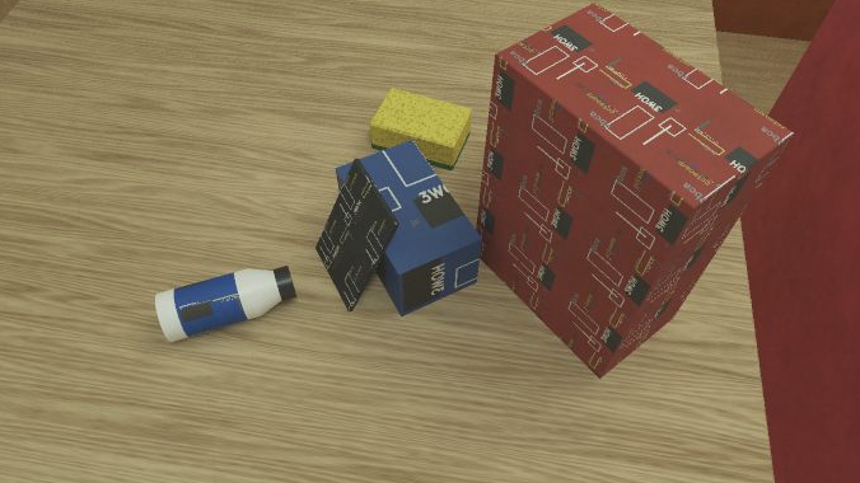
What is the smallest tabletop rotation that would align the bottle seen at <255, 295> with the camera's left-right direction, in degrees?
20
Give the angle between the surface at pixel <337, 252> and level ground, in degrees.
63
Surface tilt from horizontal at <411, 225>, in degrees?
0
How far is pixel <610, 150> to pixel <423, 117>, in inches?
12.4
